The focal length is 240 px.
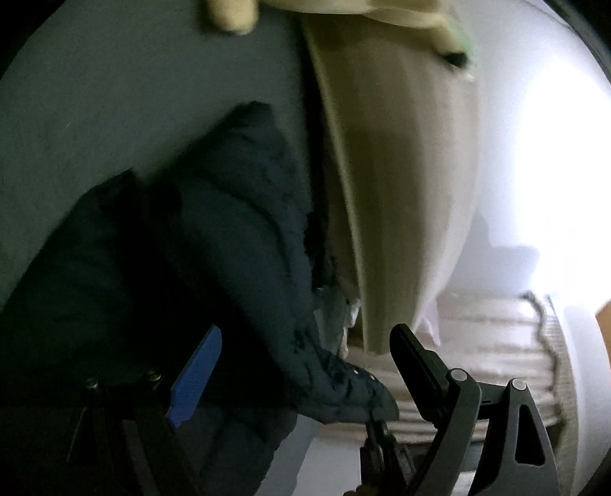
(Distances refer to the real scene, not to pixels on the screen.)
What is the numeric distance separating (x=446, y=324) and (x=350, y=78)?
1874 mm

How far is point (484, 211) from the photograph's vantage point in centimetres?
129.8

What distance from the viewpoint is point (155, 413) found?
4.7cm

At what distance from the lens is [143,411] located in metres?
0.046

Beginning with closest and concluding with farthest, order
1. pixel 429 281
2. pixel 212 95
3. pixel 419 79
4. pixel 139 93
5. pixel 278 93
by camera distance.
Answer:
pixel 139 93, pixel 212 95, pixel 278 93, pixel 419 79, pixel 429 281

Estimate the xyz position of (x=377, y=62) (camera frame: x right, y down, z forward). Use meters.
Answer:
(0.121, -0.320, 0.298)

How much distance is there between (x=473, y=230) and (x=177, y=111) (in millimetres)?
1849

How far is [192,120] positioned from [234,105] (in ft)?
0.180

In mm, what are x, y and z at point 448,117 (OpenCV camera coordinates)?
(288, -268, 362)

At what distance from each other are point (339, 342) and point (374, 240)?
695 millimetres

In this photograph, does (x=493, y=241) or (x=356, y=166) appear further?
(x=493, y=241)

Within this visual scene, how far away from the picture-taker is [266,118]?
19.3 cm

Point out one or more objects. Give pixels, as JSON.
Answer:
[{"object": "jacket", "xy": [111, 267]}]

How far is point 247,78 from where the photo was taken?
0.174 metres

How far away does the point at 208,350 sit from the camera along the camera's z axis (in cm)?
8.6

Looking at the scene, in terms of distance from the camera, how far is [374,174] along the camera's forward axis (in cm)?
42.5

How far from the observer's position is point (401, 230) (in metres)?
0.487

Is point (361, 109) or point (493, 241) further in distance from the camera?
point (493, 241)
